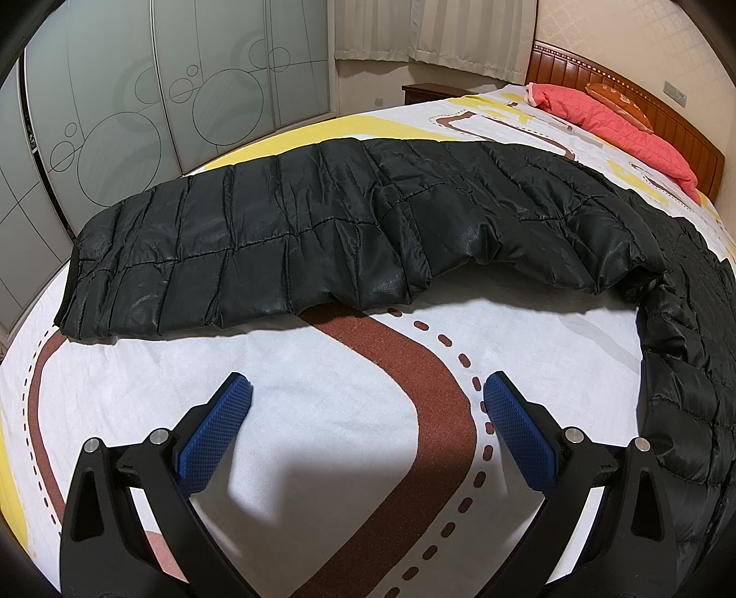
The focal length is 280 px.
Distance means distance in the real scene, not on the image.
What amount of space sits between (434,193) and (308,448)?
0.426 feet

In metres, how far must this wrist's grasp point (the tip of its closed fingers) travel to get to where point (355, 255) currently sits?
0.06

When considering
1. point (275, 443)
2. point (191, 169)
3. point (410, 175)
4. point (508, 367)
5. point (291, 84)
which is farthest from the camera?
point (291, 84)

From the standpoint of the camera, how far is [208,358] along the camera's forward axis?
0.349ft

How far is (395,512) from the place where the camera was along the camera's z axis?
0.238 ft

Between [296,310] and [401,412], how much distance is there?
58 millimetres

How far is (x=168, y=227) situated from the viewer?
14.0 centimetres

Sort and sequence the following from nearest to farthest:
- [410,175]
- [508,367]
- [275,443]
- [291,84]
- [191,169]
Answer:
[275,443] < [508,367] < [410,175] < [191,169] < [291,84]

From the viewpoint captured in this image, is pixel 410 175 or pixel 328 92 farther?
pixel 328 92

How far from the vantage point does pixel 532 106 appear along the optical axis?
80.4 centimetres

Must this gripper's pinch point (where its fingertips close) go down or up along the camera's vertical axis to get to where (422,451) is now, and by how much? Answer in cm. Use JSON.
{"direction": "down", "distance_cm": 1.8}

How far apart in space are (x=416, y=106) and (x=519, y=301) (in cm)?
48.2

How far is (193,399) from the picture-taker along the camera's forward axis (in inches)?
3.69

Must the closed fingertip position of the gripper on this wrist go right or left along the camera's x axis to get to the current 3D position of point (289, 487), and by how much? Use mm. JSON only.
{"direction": "left", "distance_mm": 26}

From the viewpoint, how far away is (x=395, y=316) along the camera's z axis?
124mm

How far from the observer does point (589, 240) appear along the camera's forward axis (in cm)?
12.5

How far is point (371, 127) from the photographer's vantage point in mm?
316

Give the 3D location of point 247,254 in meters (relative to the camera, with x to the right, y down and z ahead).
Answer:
(-0.061, -0.022, 0.132)

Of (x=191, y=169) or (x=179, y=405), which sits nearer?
(x=179, y=405)

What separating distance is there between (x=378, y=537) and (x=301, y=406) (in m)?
0.06

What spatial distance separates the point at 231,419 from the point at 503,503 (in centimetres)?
10.0

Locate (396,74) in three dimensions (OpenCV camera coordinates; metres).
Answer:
(0.185, -1.479, 1.447)

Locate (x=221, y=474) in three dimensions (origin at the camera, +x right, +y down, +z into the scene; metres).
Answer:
(-0.052, 0.063, 0.076)

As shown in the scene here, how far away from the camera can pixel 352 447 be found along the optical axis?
0.287 ft

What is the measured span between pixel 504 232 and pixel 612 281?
0.07 meters

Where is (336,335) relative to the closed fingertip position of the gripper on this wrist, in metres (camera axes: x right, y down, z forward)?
(-0.013, -0.019, -0.013)

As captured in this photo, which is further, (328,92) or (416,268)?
(328,92)
